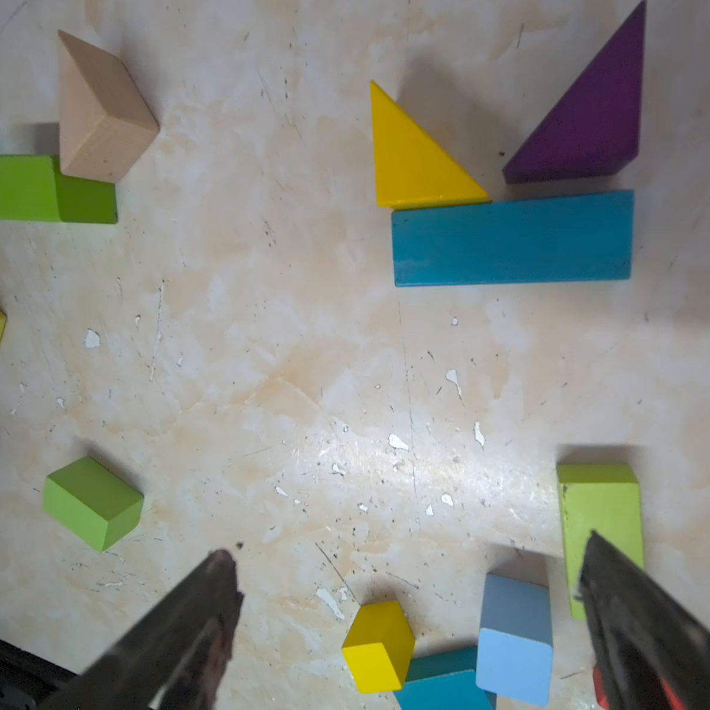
From the fingertips, the distance to the yellow wedge at <416, 159> comes to 124 millimeters.
Relative to the gripper, the purple wedge at <588, 122> is on the right.
The side of the gripper that the teal bar at <511, 241> is on is the right.
Lining my fingers up with the light blue cube at <513, 638> takes a sideways move of 41 millimeters right.
Centering the tool tip on the green bar at <600, 510> calls for a sideways translation of 76 millimeters right.
In this image, the teal block sits on the gripper's right.
